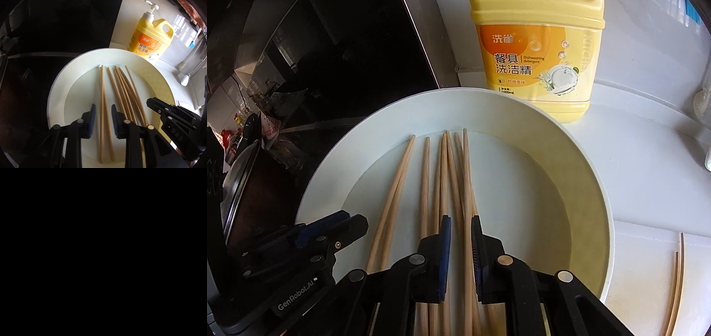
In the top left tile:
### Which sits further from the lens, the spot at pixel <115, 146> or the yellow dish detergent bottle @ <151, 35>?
the yellow dish detergent bottle @ <151, 35>

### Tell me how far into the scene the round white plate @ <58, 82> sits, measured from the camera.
12.6 cm

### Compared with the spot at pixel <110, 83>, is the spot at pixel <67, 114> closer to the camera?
yes

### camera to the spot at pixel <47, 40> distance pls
20.2 cm

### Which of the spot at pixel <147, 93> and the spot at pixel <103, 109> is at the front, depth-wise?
the spot at pixel <103, 109>

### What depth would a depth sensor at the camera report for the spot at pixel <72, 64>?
14.9 cm

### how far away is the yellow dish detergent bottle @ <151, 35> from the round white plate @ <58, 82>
26.3 cm

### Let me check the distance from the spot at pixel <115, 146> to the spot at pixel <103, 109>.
9.0 cm

